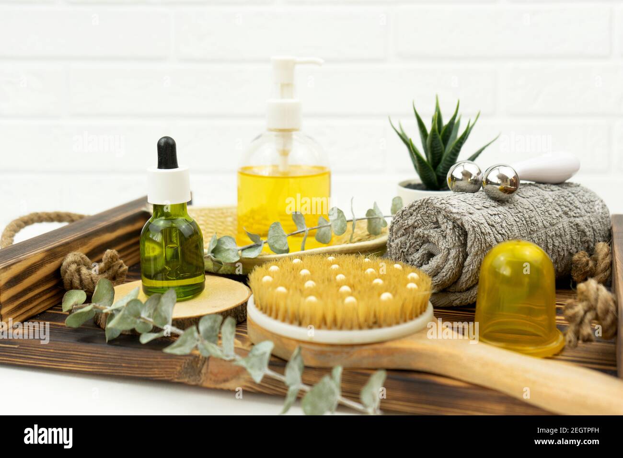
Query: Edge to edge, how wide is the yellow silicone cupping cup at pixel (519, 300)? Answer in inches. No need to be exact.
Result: Approx. 2 in
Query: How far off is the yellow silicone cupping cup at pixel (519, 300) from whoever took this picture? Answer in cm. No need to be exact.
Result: Approx. 59 cm
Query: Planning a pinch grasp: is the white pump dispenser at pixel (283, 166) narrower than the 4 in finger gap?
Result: Yes
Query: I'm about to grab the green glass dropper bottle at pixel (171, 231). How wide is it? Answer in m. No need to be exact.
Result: Approx. 0.04 m
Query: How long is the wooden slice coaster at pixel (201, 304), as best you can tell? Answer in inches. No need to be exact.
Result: Approx. 4 in
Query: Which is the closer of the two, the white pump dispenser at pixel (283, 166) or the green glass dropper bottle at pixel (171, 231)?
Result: The green glass dropper bottle
